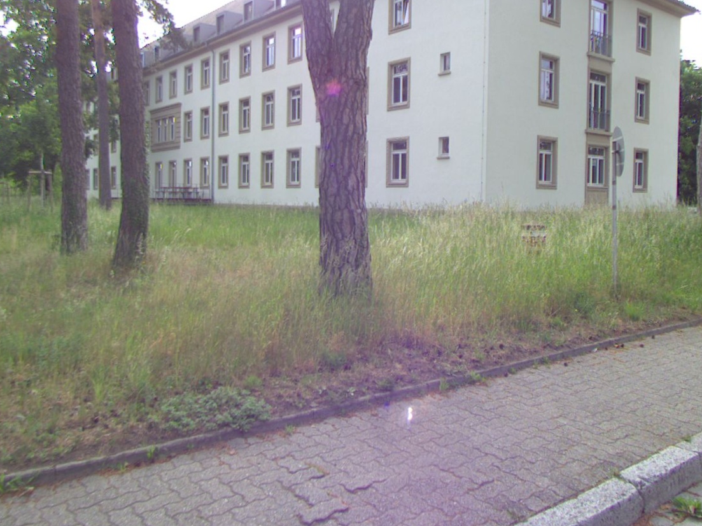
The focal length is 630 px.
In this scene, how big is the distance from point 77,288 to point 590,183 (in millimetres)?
26824

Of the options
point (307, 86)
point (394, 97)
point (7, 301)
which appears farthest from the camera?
point (307, 86)

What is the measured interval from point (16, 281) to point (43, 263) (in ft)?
5.47

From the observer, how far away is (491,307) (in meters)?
6.14

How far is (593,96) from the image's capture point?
2956cm

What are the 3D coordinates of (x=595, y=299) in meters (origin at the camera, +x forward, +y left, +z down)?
(7.07, -2.70, 0.38)

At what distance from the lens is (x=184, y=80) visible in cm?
4745

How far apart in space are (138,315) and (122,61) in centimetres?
453

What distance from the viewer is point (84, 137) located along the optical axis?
10.5 metres

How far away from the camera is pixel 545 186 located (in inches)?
1092

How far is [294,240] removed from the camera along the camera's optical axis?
607 cm

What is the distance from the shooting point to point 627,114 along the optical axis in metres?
31.5

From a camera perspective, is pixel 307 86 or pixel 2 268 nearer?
pixel 2 268

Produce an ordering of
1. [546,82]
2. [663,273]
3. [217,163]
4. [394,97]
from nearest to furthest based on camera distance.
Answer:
[663,273], [546,82], [394,97], [217,163]

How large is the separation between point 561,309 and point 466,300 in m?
1.23

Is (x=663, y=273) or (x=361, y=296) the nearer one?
(x=361, y=296)

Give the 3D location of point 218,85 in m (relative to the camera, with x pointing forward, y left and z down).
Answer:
(43.00, 9.20, -11.85)

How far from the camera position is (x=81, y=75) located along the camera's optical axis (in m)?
10.4

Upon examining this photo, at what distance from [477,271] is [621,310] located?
1574 mm

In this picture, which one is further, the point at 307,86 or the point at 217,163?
the point at 217,163

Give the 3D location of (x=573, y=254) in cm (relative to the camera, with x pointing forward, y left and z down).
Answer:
(741, -259, -10)

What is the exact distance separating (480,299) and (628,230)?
3933 millimetres

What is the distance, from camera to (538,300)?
6.48 metres
